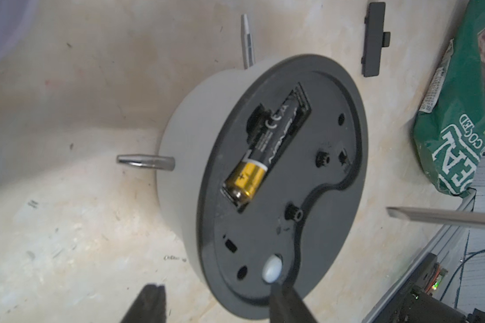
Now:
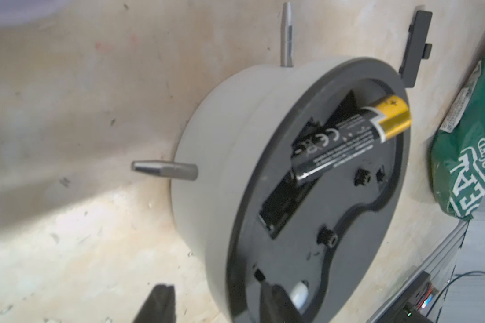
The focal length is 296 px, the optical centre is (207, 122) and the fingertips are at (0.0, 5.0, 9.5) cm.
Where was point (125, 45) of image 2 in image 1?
[73, 78]
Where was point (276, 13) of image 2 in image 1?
[221, 28]
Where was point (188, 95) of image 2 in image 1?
[140, 113]
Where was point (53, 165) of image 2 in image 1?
[20, 190]
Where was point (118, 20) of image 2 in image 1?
[63, 58]
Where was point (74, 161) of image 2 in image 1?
[39, 184]
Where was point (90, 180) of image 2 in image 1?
[57, 199]
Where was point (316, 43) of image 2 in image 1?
[265, 48]
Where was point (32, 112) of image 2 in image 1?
out of view
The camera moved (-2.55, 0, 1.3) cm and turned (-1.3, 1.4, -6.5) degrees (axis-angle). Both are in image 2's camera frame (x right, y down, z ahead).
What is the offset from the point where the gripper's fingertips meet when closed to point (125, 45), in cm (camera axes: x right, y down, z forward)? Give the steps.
In image 1: (73, 78)
Lens distortion: small
Without the rotation = (73, 78) rotated by (1.3, -1.4, 6.5) degrees = (70, 55)
Disparity in x = 70 − 125 = -55 px
Pixels from centre = 70 − 207 = -137 px
Depth = (focal length × move right − pixels from centre × move ahead) / disparity = (296 × (-2.55) − (-137) × 1.3) / (-55) = (-754.8 − (-178.1)) / (-55) = -576.7 / (-55) = 10.5 cm
Right of the camera = (x − centre x) × depth / focal length = (125 − 207) × 10.5 / 296 = -2.9 cm
Down from the camera = (y − centre y) × depth / focal length = (45 − 122) × 10.5 / 296 = -2.7 cm
Offset = (right, down, depth) − fingertips = (-2.9, -2.7, 10.5) − (0.0, 5.0, 9.5) = (-2.9, -7.7, 1.0) cm
Between the fingers? no
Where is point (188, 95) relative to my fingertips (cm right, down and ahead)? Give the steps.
In image 1: (140, 113)
Lens distortion: small
Without the rotation = (140, 113) rotated by (1.3, -1.4, 6.5) degrees = (134, 98)
Disparity in x = 134 − 188 = -54 px
Pixels from centre = 134 − 207 = -73 px
Depth = (focal length × move right − pixels from centre × move ahead) / disparity = (296 × (-2.55) − (-73) × 1.3) / (-54) = (-754.8 − (-94.9)) / (-54) = -659.9 / (-54) = 12.2 cm
Right of the camera = (x − centre x) × depth / focal length = (188 − 207) × 12.2 / 296 = -0.8 cm
Down from the camera = (y − centre y) × depth / focal length = (95 − 122) × 12.2 / 296 = -1.1 cm
Offset = (right, down, depth) − fingertips = (-0.8, -1.1, 12.2) − (0.0, 5.0, 9.5) = (-0.8, -6.1, 2.7) cm
Between the fingers? no
